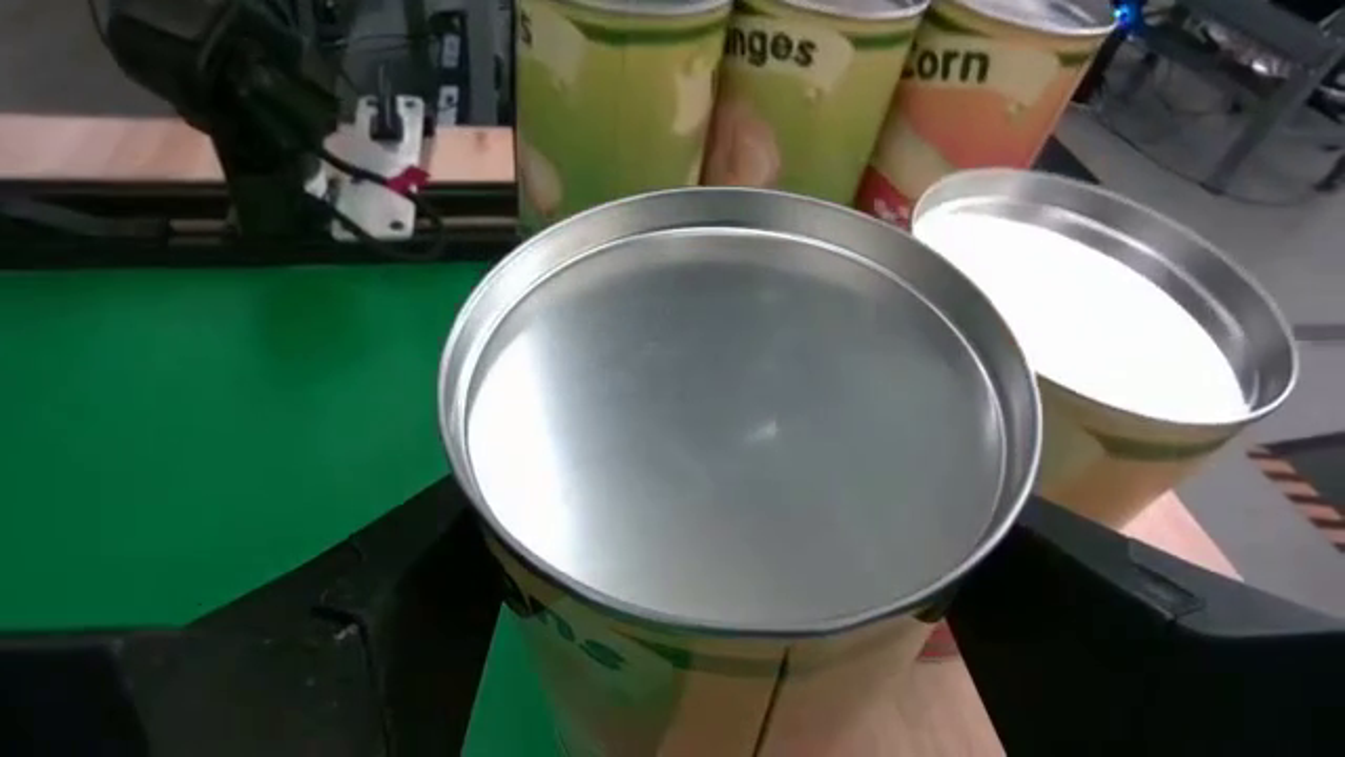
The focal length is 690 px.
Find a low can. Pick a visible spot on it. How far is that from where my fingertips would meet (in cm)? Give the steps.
Where the fingertips would meet: at (733, 489), depth: about 10.9 cm
Low can: at (618, 55), depth: about 18.8 cm
Ahead = object depth - fingertip depth = 18.8 - 10.9 = 7.9 cm
Right of the fingertips: about -2.4 cm
Down from the fingertips: about -10.6 cm
Distance = sqrt(ahead^2 + right^2 + down^2) = sqrt(7.9^2 + (-2.4)^2 + (-10.6)^2) = 13.4 cm
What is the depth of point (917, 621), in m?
0.069
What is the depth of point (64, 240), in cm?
41.7
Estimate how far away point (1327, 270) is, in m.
2.145
